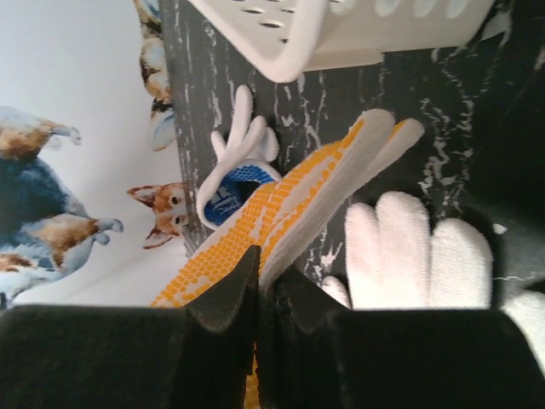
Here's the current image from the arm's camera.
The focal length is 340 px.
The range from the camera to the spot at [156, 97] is 630 millimetres.
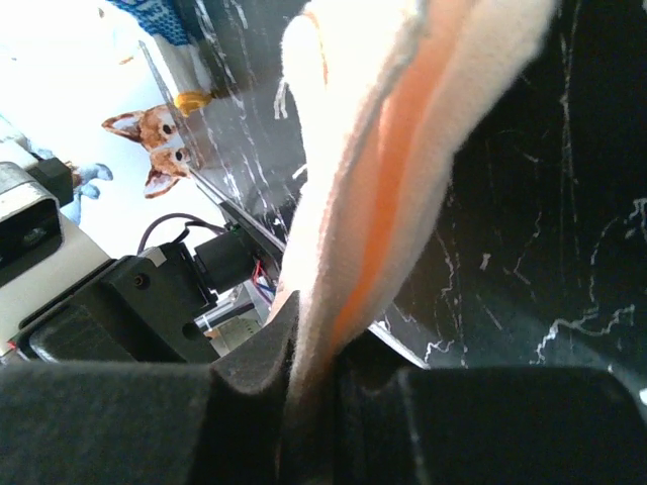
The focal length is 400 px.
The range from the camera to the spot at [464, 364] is 177 millimetres.
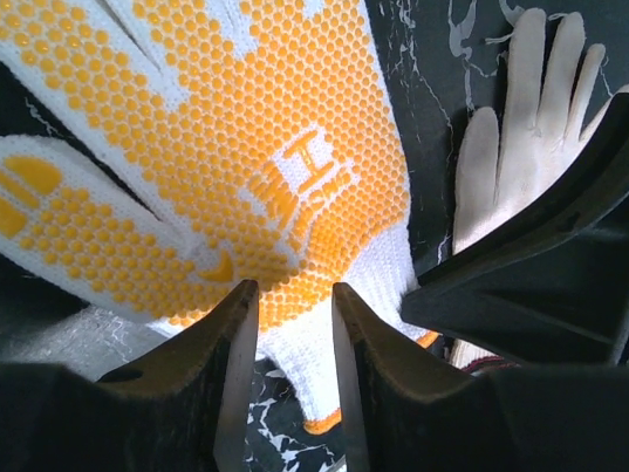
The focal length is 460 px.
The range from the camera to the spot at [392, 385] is 67 millimetres.
